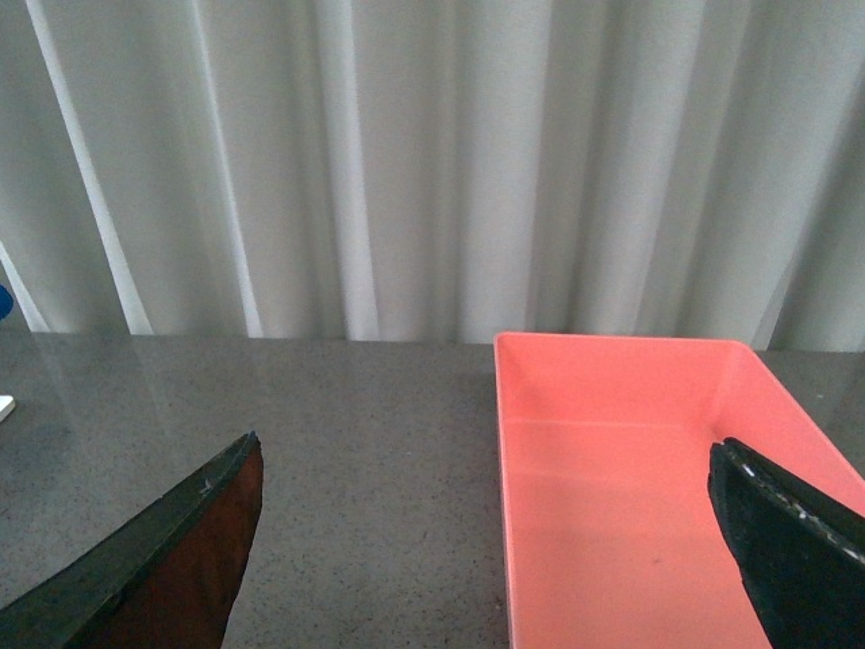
Operator: Would the gripper still be short of the bin at pixel [635, 486] after advancing 100 millimetres in the direction it points?
Robot: Yes.
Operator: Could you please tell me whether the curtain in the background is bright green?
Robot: No, the curtain is a pale grey.
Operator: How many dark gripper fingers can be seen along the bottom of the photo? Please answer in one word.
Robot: Two
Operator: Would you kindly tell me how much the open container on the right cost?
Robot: I'm afraid I can't tell its price from the photo.
